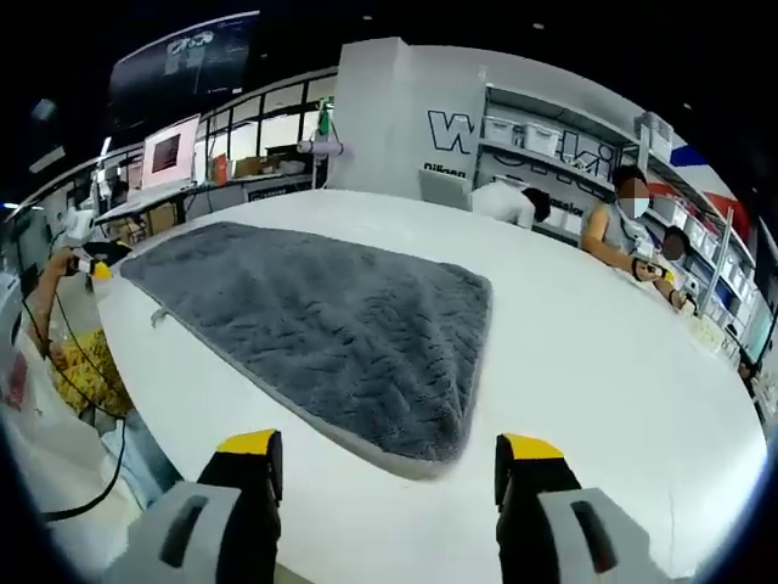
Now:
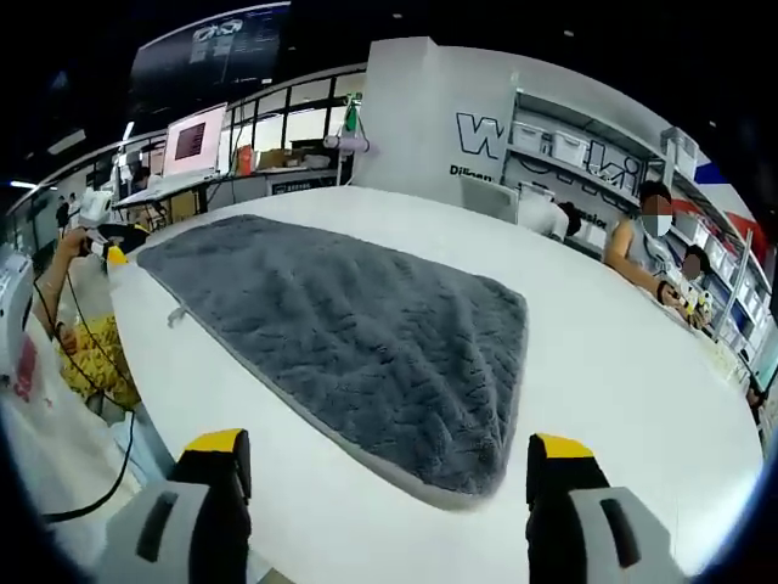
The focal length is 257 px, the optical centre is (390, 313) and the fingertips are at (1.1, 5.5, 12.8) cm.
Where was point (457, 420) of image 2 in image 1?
[414, 391]
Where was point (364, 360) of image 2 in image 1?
[327, 342]
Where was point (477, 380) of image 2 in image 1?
[434, 354]
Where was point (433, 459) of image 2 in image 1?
[391, 428]
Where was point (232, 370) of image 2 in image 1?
[209, 360]
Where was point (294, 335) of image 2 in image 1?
[264, 323]
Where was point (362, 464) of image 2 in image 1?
[325, 435]
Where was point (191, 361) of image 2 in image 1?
[172, 356]
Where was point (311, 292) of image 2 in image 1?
[280, 288]
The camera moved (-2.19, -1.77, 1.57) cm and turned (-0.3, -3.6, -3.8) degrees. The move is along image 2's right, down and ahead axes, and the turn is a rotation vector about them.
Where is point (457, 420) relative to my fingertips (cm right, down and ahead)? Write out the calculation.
Same point in image 1: (414, 391)
Lens distortion: too large to triangulate
Depth by eye: about 17.0 cm
Right of the camera: about 4.9 cm
Down from the camera: about 7.7 cm
Offset = (right, down, depth) - fingertips = (4.9, 7.7, 17.0) - (1.1, 5.5, 12.8) = (3.8, 2.2, 4.2) cm
Between the fingers? no
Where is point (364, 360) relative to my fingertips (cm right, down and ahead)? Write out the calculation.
Same point in image 1: (327, 342)
Lens distortion: small
With the camera's turn undone = (327, 342) rotated by (0.3, 3.6, 3.8) degrees = (342, 337)
Disparity in y = 337 - 360 = -23 px
Pixels from centre = 337 - 313 = 24 px
Depth = (focal length * move down - pixels from centre * move ahead) / disparity = (257 * (-1.77) - 24 * 1.57) / (-23) = (-454.89 - 37.68) / (-23) = -492.57 / (-23) = 21.4 cm
Right of the camera = (x - centre x) * depth / focal length = (364 - 390) * 21.4 / 257 = -2.2 cm
Down from the camera = (y - centre y) * depth / focal length = (360 - 313) * 21.4 / 257 = 3.9 cm
Offset = (right, down, depth) - fingertips = (-2.2, 3.9, 21.4) - (1.1, 5.5, 12.8) = (-3.3, -1.6, 8.6) cm
Between the fingers? no
